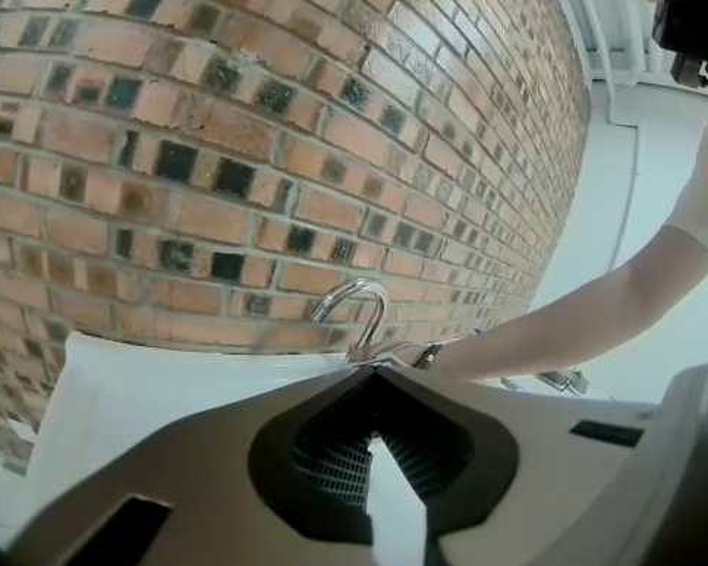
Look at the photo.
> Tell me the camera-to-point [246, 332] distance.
Roughly 37.3 centimetres.
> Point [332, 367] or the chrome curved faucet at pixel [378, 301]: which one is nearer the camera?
The chrome curved faucet at pixel [378, 301].
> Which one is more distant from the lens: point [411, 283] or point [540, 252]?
Point [540, 252].
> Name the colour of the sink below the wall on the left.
The sink is white.
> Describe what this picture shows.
A wide-angle view over a gripper shows a person's arm reaching toward a curved faucet at a white sink, in front of a patterned brick wall.
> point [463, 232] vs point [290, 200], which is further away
Point [463, 232].
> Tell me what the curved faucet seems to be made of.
It seems to be made of shiny, chrome-like metal.
